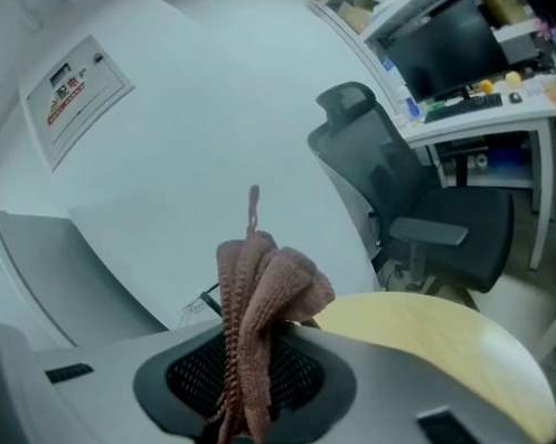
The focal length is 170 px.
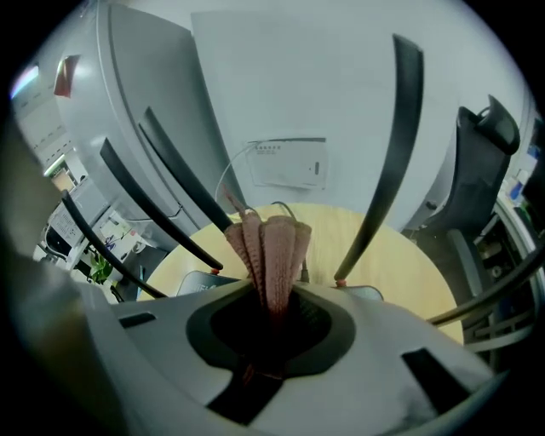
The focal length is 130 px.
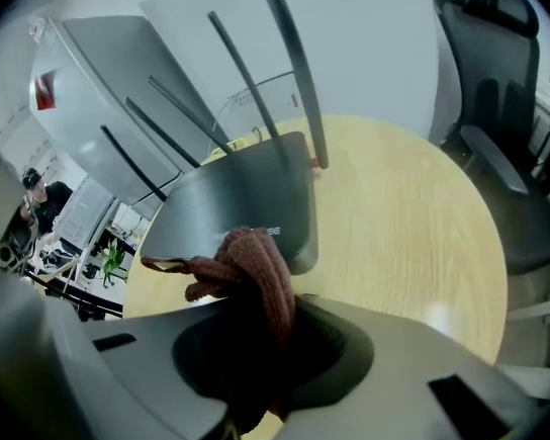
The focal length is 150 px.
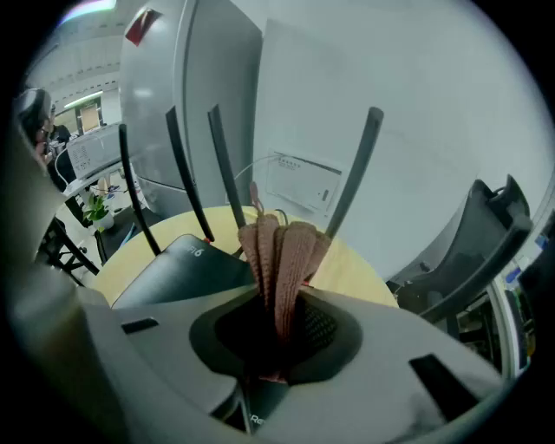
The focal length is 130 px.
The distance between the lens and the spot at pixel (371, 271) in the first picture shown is 32 inches.
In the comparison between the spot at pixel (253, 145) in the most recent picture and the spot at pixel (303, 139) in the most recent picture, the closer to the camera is the spot at pixel (303, 139) in the most recent picture.
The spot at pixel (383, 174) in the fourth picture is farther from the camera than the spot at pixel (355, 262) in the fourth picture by 5 inches.
